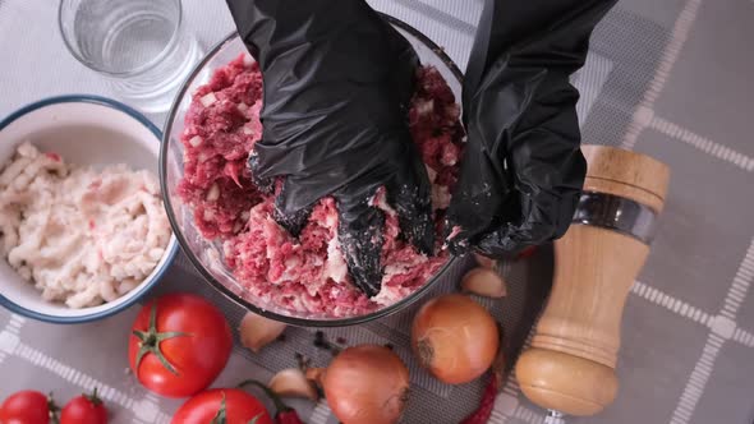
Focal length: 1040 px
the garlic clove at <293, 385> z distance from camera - 80.9 cm
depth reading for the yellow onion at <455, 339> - 77.5 cm
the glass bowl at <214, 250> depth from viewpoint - 71.8 cm
